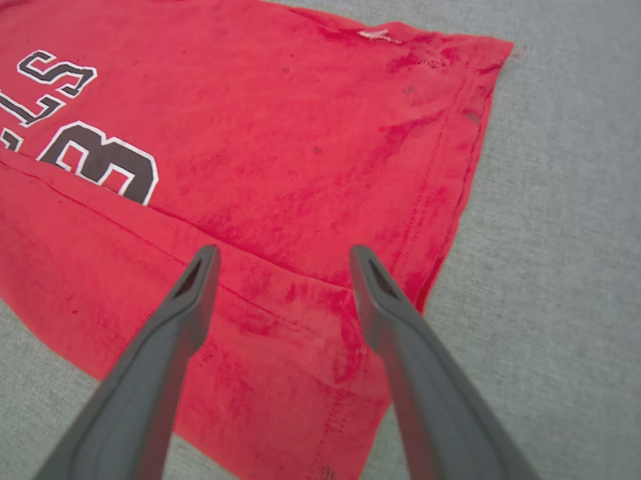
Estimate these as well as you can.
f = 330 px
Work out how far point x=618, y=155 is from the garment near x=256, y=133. Approximately 19.5 cm.
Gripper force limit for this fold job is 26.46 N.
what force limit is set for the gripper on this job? The gripper force limit is 26.46 N.
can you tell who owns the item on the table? No, can't tell from a photo.
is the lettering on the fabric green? No, it's black with white outlines.
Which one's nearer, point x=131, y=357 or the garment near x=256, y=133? Point x=131, y=357.
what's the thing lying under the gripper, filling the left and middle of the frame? It's a piece of fabric with printed lettering, probably a sports jersey.
